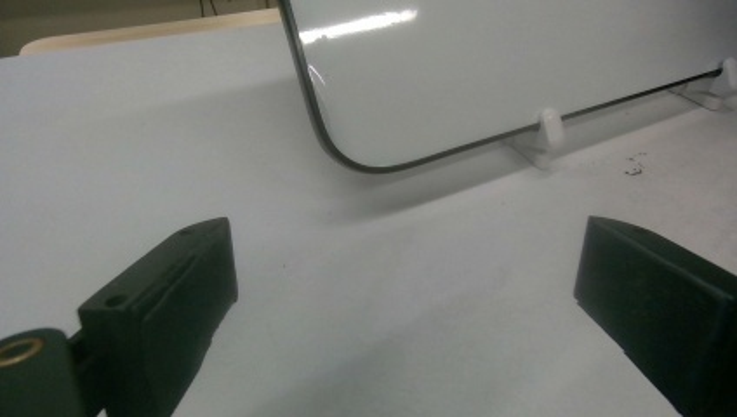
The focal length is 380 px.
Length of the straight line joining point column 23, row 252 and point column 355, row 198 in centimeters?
16.5
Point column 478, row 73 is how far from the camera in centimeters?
19.7
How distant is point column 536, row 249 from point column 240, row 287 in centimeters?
14.5
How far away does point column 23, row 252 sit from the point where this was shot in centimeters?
18.2
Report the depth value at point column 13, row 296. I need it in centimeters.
16.7
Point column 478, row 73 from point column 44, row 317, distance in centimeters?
23.2
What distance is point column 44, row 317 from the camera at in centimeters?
16.1
